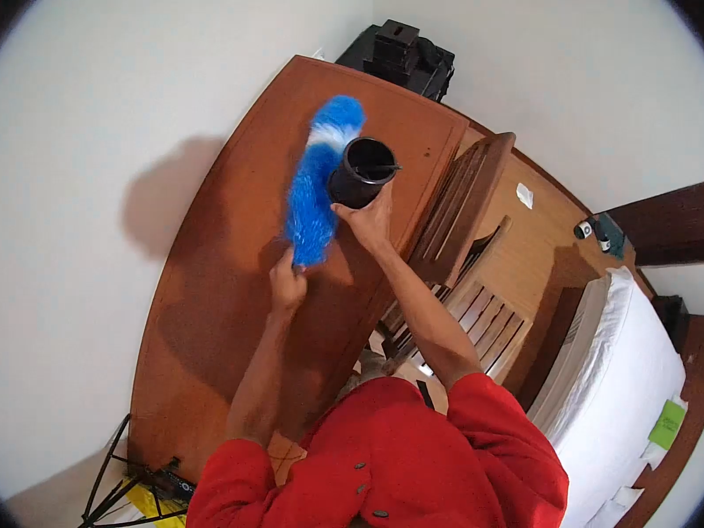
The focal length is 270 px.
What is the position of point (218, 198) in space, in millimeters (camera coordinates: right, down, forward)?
(-360, -180, 659)

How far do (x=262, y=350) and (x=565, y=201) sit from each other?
1.943 metres

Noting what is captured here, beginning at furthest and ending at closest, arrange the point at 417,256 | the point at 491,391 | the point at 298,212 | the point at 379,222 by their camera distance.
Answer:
the point at 417,256 > the point at 298,212 > the point at 379,222 > the point at 491,391

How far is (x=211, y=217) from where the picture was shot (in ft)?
2.170

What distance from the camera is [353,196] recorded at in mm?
450

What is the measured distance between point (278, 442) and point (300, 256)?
0.504 metres

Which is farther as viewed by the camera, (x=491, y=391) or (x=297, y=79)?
(x=297, y=79)

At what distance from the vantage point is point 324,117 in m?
0.545

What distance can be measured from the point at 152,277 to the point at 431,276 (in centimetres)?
74.6

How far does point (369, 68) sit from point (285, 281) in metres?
0.936

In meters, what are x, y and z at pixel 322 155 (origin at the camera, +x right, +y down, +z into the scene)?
(-0.063, -0.232, 0.546)

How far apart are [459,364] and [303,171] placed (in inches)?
18.90

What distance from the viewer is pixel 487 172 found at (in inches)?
21.35

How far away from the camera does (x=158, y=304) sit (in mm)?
657

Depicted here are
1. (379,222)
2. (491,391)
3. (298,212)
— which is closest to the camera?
(491,391)

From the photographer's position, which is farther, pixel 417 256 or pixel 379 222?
pixel 417 256

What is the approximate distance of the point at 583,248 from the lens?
1322 millimetres

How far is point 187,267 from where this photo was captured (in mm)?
674

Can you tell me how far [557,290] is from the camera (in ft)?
4.341

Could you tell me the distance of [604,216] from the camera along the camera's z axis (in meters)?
1.312

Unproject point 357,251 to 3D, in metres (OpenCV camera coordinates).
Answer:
(0.014, -0.029, 0.641)

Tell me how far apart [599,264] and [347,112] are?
192.4 cm
